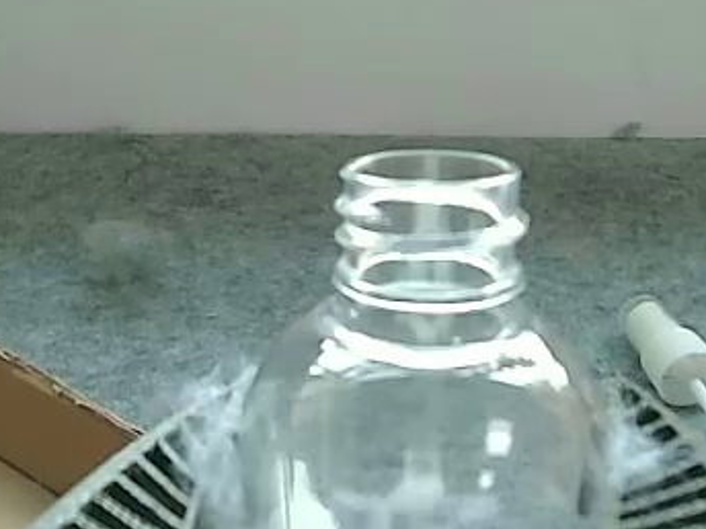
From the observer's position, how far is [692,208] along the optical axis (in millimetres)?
434

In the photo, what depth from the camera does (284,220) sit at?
40.1 cm

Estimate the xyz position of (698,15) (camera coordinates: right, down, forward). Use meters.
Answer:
(0.168, -0.121, 0.463)

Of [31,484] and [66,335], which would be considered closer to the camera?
[31,484]

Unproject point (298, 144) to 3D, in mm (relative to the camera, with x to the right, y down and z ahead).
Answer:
(-27, -60, 458)

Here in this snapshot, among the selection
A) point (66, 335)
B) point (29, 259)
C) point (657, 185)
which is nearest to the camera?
point (66, 335)

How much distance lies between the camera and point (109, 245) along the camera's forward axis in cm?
37.5

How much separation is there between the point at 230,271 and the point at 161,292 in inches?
1.19

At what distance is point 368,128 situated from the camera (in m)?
0.475

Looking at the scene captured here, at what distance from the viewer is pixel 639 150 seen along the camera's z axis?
1.557 ft

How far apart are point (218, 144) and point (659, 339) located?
8.99 inches

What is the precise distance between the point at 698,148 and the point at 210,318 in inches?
10.91

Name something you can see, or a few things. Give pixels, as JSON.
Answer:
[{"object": "clear bottle", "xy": [423, 394]}]

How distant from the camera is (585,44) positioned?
0.465 meters

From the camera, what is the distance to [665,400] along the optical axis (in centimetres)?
32.2

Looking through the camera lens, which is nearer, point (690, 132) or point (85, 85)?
point (85, 85)

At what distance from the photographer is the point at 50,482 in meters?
0.261

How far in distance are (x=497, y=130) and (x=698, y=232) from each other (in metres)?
0.116
